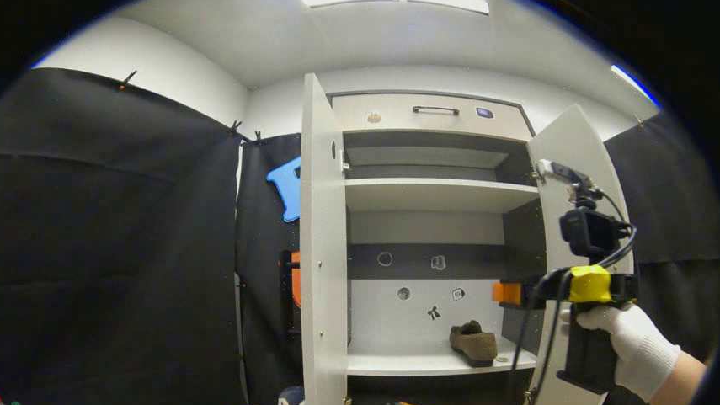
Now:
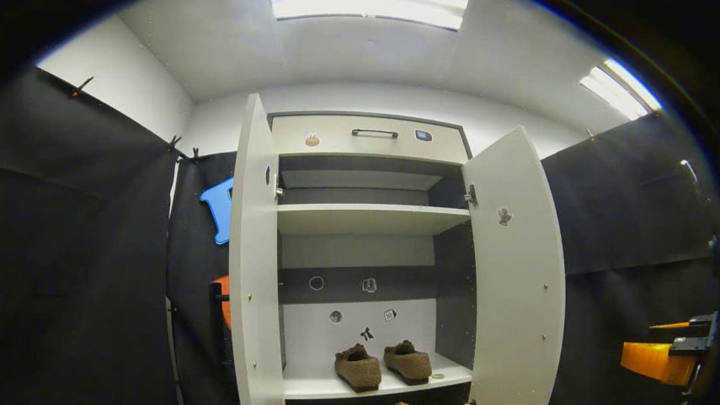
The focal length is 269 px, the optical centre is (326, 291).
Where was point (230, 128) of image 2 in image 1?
[288, 112]
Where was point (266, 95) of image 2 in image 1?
[321, 77]
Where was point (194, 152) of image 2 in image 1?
[257, 135]
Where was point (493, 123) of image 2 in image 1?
[551, 103]
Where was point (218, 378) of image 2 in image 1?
[282, 354]
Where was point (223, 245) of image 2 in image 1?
[292, 222]
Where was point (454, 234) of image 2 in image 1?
[523, 212]
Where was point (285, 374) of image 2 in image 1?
[350, 349]
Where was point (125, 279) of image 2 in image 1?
[193, 257]
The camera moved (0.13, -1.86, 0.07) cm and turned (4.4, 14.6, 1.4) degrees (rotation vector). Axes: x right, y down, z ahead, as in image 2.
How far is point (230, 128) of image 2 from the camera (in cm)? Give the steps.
Same point in image 1: (288, 112)
Lens distortion: too large to triangulate
Estimated depth ≈ 141.6 cm
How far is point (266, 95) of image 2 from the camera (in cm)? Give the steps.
Same point in image 1: (321, 77)
Lens distortion: too large to triangulate
Estimated depth ≈ 144.2 cm
